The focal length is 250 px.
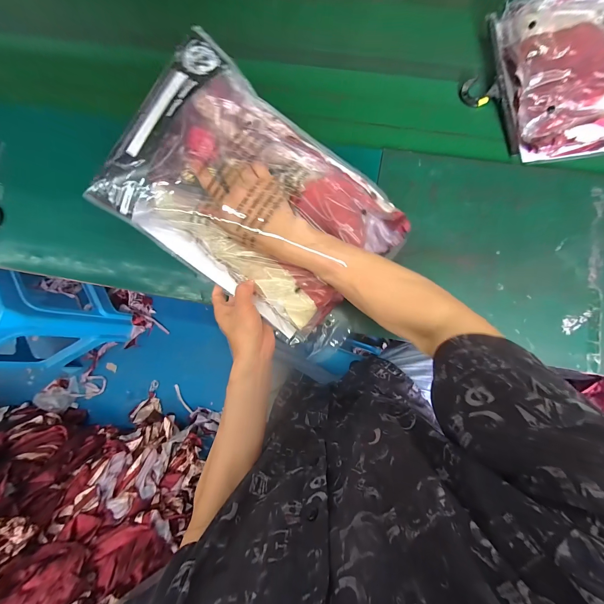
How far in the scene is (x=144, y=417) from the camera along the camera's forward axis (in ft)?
3.587

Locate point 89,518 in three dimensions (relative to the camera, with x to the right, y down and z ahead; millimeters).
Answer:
(-650, 663, 781)

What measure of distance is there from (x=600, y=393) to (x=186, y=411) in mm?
1434

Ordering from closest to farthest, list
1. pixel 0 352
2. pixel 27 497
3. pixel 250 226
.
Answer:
pixel 250 226
pixel 27 497
pixel 0 352

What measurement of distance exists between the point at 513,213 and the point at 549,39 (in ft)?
0.947

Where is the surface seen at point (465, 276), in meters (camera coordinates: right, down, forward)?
(0.284, -0.045, 0.443)

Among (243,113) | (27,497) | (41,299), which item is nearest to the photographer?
(243,113)

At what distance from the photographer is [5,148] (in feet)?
1.657

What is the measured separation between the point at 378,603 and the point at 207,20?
1.360 metres

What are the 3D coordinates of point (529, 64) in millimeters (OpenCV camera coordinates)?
(398, -415, 445)

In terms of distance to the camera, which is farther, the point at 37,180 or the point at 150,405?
the point at 150,405

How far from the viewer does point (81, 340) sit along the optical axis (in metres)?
1.014

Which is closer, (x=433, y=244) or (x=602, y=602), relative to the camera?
(x=602, y=602)

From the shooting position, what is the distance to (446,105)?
19.19 inches

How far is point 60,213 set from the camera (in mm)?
609

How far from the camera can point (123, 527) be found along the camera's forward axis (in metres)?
0.790

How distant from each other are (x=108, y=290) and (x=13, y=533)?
32.93 inches

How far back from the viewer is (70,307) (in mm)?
1268

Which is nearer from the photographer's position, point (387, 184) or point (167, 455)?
point (387, 184)

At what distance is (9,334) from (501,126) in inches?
55.40

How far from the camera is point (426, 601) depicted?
14.0 cm

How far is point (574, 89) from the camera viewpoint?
0.418 meters

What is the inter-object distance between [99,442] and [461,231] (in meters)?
1.397
